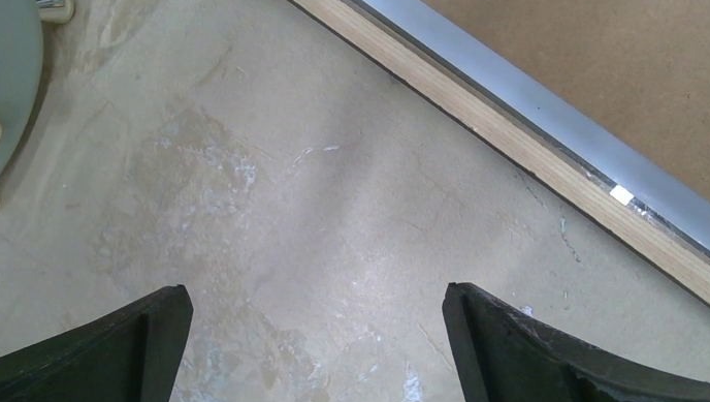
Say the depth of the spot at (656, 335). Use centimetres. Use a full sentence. Along the camera's viewing axis, the spot at (656, 335) is 25.0 cm out.
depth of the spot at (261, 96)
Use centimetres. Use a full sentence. Along the camera's viewing axis, the spot at (261, 96) is 27.5 cm out.
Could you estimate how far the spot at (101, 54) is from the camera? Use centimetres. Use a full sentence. The picture puts the spot at (101, 54) at a depth of 29.1 cm.
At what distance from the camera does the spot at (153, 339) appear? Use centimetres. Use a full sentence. The estimated depth of the spot at (153, 339) from the camera is 11.6 cm.
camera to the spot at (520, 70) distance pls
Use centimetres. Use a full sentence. The distance from the camera to the spot at (520, 70) comes out to 24.5 cm.
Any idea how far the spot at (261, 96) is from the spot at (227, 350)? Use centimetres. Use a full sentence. Measured in 3D, the distance from the spot at (261, 96) to the spot at (227, 350) is 17.1 cm.
